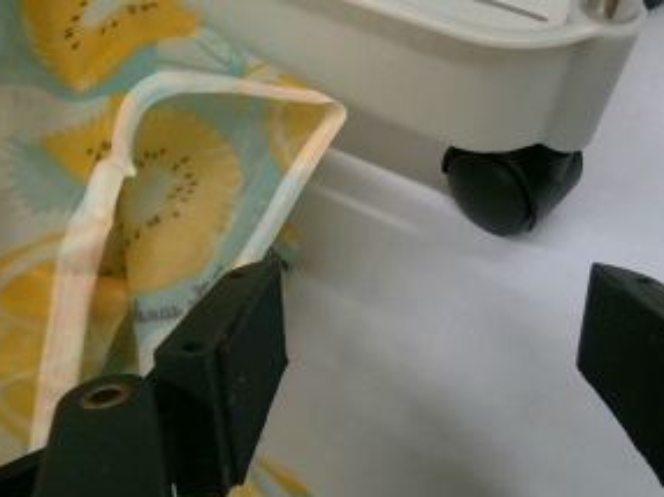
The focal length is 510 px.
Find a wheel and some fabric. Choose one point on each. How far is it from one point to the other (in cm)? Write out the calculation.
Wheel: at (507, 186), depth ≈ 14.7 cm
Fabric: at (112, 145), depth ≈ 11.5 cm
Difference across the image ≈ 9.8 cm
Depth difference = 14.7 - 11.5 = 3.2 cm
Total distance = √(difference across the image² + depth difference²) = √(9.8² + 3.2²) = 10.3 cm
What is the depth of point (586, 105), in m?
0.122
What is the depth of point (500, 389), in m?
0.144
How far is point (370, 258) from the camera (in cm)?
16.6
